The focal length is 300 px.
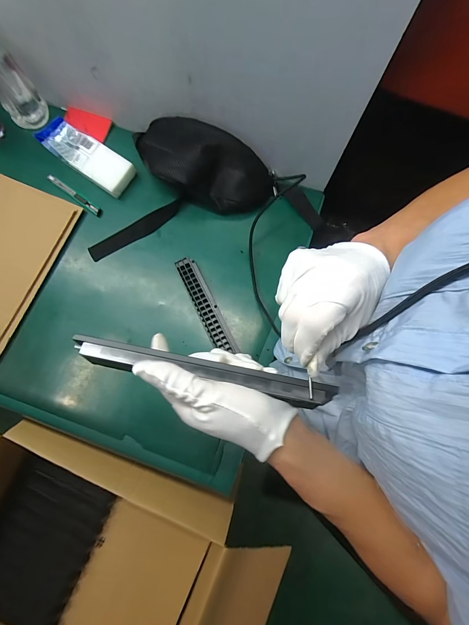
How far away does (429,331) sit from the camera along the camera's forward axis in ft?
0.60

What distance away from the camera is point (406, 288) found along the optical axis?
8.19 inches

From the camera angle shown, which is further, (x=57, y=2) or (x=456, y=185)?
(x=57, y=2)

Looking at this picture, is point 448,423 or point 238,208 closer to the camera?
point 448,423

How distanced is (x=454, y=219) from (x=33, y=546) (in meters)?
0.96

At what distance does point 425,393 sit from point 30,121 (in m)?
0.83

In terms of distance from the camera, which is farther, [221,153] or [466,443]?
[221,153]

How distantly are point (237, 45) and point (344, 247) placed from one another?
1.127ft

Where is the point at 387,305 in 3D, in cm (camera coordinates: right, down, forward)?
(11.6, -0.5, 22.3)

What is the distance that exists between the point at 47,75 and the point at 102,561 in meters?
1.05

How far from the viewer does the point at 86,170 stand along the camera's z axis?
58.7cm

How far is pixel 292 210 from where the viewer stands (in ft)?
1.93

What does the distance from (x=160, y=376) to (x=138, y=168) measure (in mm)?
542

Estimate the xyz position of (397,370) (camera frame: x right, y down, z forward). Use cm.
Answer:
(10.6, 3.8, 19.2)

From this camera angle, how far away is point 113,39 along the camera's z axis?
1.459 feet

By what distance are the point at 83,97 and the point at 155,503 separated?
0.81 meters

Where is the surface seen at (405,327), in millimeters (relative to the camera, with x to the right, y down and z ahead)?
(115, 10, 199)

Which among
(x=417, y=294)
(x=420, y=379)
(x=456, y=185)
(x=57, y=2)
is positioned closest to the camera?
(x=420, y=379)

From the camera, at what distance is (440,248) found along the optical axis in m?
0.19

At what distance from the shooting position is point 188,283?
22.27 inches

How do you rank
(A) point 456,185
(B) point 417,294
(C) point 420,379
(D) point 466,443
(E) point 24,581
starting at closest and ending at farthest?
(D) point 466,443
(C) point 420,379
(B) point 417,294
(A) point 456,185
(E) point 24,581

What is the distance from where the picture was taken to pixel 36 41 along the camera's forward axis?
494 millimetres

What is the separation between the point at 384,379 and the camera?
19.9 cm
